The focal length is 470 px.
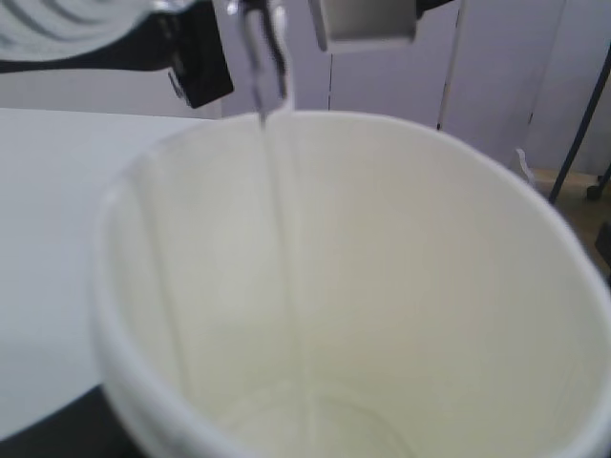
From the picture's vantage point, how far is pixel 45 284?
1.068 feet

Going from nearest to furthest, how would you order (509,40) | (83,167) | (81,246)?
(81,246)
(83,167)
(509,40)

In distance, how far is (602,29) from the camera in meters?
1.724

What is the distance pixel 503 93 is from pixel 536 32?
23.7cm

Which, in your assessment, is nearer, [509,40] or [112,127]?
[112,127]

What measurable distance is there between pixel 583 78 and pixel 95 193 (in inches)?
77.30

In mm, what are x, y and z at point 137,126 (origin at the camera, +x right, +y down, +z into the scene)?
(-200, -104, 564)

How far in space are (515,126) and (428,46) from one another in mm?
549

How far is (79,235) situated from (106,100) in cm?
65.0

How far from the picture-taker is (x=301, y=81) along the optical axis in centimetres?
171.0

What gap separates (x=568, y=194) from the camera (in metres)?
1.999

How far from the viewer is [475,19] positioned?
1.656 metres

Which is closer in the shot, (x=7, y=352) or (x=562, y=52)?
(x=7, y=352)

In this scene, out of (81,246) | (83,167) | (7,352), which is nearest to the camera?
(7,352)

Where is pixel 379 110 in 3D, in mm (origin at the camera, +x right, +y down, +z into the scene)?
(286, -401, 1822)

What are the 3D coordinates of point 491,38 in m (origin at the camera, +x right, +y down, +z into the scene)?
(0.668, -0.630, 1.704)

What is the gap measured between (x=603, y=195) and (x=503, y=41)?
81.4 centimetres

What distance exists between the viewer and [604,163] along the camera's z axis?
196.8cm

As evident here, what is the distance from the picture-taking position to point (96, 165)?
0.477 m

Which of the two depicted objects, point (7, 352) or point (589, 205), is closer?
point (7, 352)

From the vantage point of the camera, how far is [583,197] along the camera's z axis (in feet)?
6.508

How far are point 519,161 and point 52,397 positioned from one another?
209.1 centimetres

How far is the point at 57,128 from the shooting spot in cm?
55.4
